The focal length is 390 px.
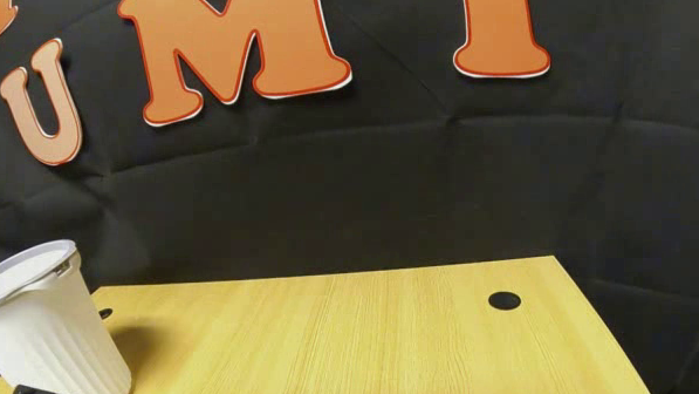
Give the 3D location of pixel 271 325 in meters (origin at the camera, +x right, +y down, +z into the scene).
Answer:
(-0.113, 0.205, 0.497)

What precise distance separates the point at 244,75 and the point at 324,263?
361mm

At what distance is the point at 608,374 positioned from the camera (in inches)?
12.14

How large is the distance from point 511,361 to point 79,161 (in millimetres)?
762

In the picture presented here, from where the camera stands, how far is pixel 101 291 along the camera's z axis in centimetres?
66.0

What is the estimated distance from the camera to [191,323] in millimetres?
520

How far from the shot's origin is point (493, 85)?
0.487m

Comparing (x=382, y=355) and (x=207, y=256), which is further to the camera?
(x=207, y=256)

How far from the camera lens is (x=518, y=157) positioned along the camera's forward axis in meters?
0.525

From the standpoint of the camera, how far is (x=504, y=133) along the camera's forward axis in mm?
513

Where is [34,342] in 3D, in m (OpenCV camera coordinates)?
(-0.344, 0.158, 0.267)

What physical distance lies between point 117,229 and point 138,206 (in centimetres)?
8.1

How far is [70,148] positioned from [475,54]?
0.679 m

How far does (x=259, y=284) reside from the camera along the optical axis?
616 mm

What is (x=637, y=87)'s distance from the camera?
45.2cm

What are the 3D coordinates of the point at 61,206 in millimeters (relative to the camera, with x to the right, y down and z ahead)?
(-567, -7, 583)

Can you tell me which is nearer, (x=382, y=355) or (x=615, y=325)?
(x=382, y=355)

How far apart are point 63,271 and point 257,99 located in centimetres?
35.9

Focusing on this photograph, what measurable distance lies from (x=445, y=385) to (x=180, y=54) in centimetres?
60.6

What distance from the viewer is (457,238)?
0.584 meters

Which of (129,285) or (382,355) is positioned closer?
(382,355)
